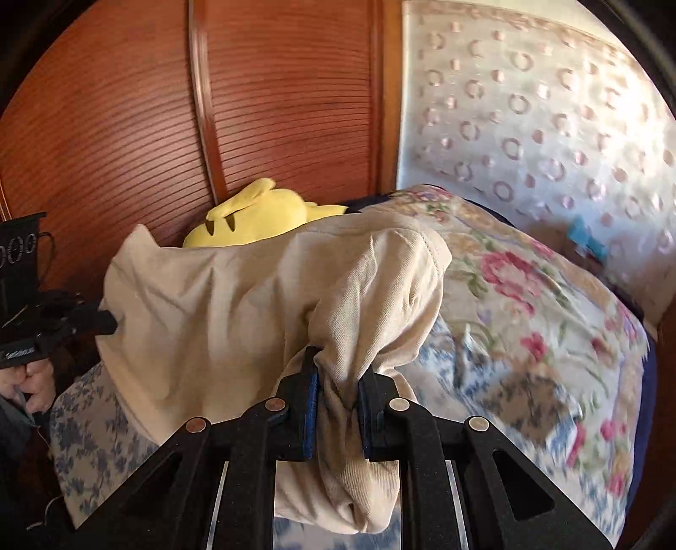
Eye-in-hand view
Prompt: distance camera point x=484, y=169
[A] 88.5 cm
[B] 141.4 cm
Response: B

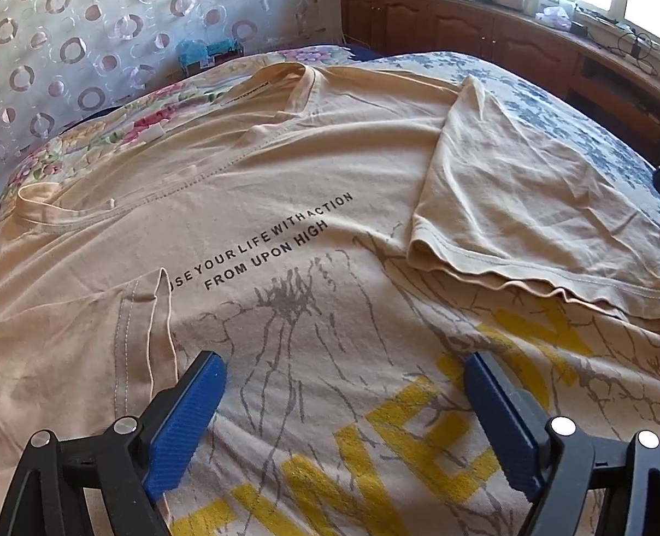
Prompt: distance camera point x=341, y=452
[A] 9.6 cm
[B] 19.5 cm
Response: A

